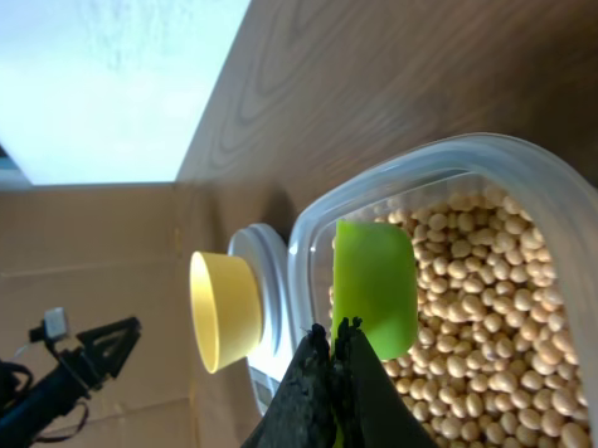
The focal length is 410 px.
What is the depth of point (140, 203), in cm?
114.1
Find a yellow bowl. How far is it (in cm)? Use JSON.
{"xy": [227, 307], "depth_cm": 35.9}
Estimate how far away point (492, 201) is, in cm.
13.5
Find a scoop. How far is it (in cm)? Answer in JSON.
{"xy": [374, 258], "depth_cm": 11.4}
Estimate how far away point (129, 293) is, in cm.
109.1
